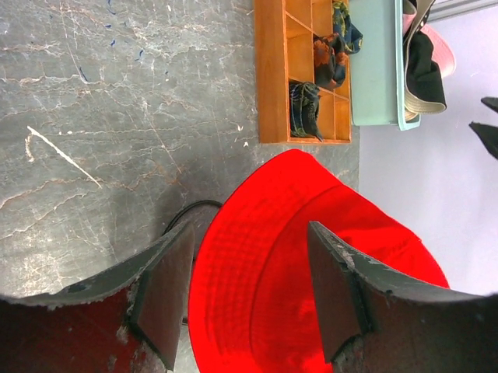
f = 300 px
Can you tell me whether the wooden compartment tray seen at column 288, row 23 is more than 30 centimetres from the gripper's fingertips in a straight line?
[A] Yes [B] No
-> A
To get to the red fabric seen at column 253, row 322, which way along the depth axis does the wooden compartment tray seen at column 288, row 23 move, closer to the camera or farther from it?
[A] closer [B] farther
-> A
